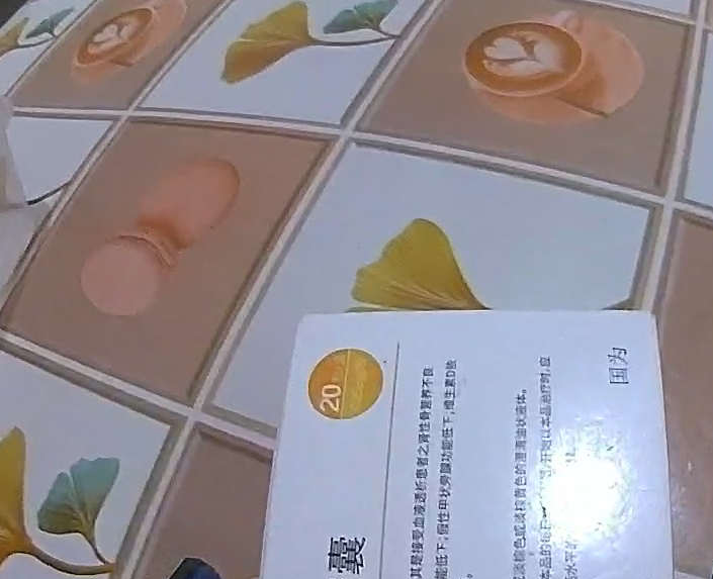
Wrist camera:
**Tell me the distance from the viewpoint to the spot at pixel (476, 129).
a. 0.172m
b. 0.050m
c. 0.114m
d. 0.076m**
a

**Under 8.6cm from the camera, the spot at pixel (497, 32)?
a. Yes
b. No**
b

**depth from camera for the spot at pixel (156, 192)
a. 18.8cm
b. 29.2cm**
a

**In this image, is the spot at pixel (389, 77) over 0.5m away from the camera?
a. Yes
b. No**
b

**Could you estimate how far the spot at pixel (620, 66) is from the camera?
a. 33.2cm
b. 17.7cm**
b

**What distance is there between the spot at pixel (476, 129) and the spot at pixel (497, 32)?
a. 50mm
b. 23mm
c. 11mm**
a

